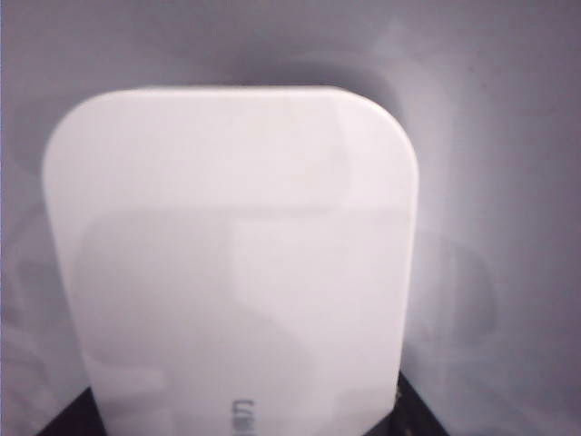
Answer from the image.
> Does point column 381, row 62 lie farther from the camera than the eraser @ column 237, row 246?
yep
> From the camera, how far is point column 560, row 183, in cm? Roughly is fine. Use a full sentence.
The distance between the lens and point column 560, row 183 is 12 centimetres.
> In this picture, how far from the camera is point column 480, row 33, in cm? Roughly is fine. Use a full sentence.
The z-distance from the camera to point column 480, row 33 is 11 centimetres.
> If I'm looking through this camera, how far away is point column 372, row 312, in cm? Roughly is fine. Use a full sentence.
Seen from the camera, point column 372, row 312 lies at a depth of 8 centimetres.
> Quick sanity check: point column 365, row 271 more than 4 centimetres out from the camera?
yep
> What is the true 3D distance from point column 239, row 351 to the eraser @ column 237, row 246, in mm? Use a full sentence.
The eraser @ column 237, row 246 lies at a distance from point column 239, row 351 of about 23 millimetres.
